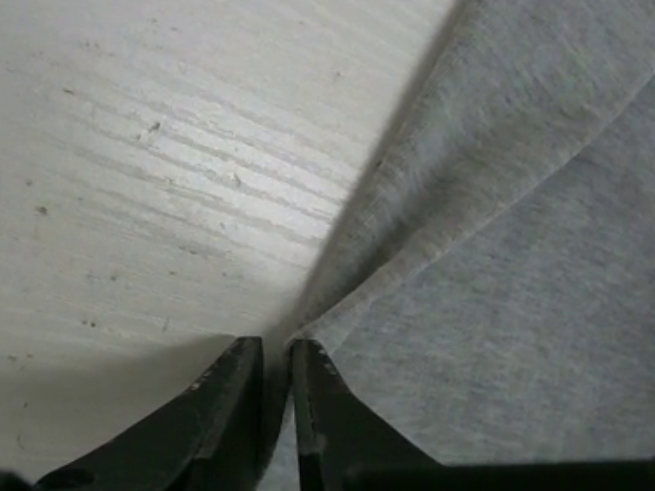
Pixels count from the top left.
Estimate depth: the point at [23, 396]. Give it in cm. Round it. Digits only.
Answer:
13
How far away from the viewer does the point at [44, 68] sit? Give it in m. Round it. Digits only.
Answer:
0.13
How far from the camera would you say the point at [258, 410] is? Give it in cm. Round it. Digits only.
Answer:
15
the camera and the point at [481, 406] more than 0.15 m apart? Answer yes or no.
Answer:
Yes.
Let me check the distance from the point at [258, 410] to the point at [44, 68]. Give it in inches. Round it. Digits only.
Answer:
3
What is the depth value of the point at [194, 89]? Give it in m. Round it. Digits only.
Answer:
0.14
